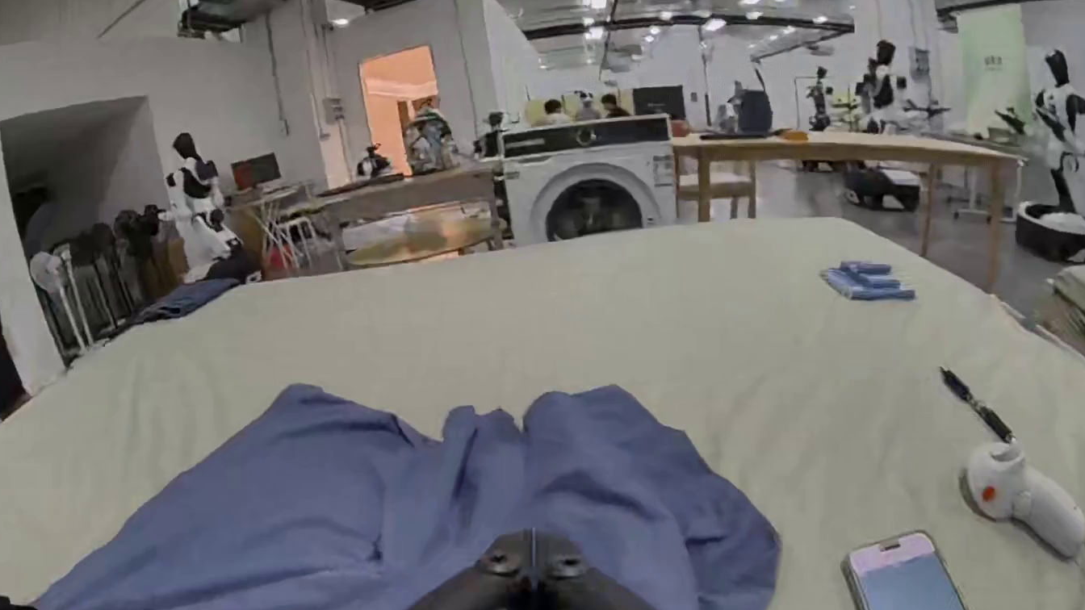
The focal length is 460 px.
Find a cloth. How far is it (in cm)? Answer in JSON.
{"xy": [281, 551], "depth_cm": 33.0}
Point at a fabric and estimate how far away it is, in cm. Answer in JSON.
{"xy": [808, 396], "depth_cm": 41.2}
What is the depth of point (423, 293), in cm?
89.9
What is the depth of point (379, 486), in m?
0.399
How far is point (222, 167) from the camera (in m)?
4.643
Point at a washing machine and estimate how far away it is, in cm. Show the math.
Location: (592, 177)
Edge pixels: (504, 188), (674, 168)
Span in the image = √((674 - 504)² + (188 - 168)²) = 171 px
Actual span ≈ 59.6 cm
Depth = focal length · actual span / span in the image = 460 · 59.6 / 171 = 160.3 cm
